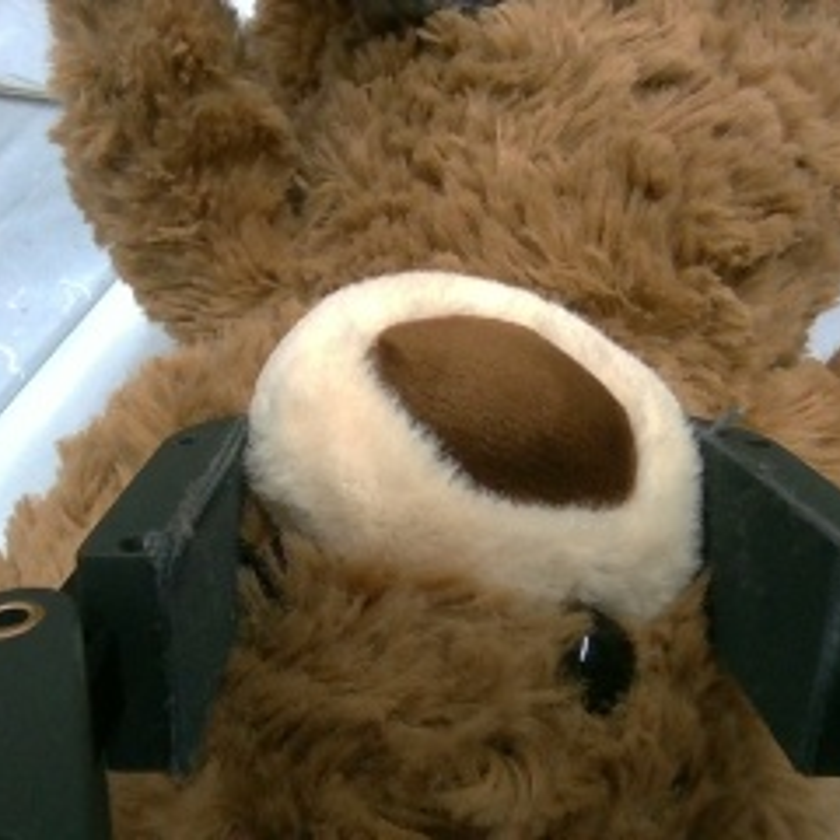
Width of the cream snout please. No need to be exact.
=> 61 mm
